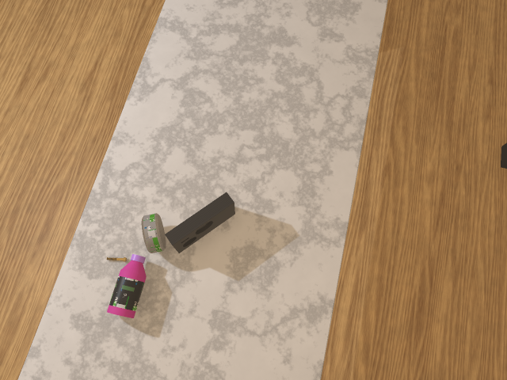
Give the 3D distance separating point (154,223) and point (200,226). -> Approximately 10.0cm
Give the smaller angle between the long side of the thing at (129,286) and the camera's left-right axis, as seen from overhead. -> Approximately 77°
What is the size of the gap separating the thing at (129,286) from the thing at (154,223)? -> Approximately 1.5cm
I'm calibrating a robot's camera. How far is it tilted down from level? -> Approximately 72°
